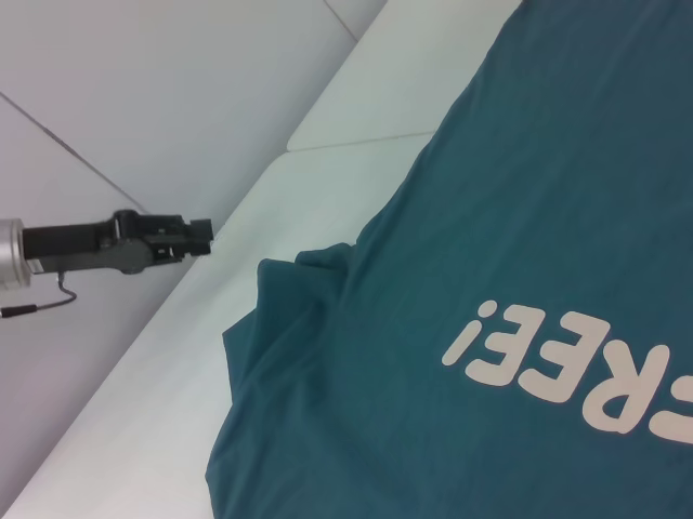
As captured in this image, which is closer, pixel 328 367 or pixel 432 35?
pixel 328 367

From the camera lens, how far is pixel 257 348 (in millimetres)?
563

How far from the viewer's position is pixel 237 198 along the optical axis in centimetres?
91.0

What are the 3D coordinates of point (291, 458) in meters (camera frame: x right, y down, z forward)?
(-0.042, 0.136, 0.453)

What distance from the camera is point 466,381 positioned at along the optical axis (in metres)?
0.390

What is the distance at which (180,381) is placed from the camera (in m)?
0.666

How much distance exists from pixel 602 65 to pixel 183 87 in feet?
1.766

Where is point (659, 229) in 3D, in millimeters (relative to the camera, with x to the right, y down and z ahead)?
(168, -17, 362)

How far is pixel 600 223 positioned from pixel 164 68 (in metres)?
0.619

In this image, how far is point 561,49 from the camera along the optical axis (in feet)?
1.819

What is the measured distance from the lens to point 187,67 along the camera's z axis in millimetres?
844

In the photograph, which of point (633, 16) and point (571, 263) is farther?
point (633, 16)

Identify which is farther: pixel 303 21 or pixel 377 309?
pixel 303 21

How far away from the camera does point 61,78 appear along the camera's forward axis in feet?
2.509

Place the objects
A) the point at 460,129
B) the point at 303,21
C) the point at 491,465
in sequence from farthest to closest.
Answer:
the point at 303,21
the point at 460,129
the point at 491,465

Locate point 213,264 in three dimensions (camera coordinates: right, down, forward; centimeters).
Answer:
(-17.1, 0.3, 80.9)

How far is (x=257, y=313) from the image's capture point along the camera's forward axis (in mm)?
574

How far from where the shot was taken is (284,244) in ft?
2.302

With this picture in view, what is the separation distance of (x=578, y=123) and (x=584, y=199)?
0.270 ft

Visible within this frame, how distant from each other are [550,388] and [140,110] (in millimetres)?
652

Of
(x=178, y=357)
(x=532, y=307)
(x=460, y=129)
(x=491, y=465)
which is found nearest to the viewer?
(x=491, y=465)

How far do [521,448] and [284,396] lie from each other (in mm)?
216

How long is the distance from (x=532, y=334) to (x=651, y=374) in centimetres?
7.7
